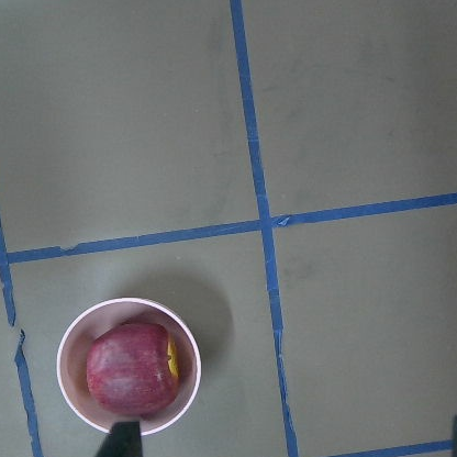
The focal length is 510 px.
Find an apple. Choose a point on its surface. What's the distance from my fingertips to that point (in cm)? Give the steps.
Where the fingertips would meet: at (294, 430), depth ≈ 16.0 cm
Apple: at (133, 370), depth ≈ 42.4 cm
Forward = object depth − fingertip depth = 42.4 − 16.0 = 26.4 cm
Right of the fingertips ≈ -11.3 cm
Down from the fingertips ≈ 4.5 cm
Straight-line distance = √(forward² + right² + down²) = √(26.4² + (-11.3)² + 4.5²) = 29.1 cm
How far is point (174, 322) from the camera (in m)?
0.469
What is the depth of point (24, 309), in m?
0.475
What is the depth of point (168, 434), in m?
0.495
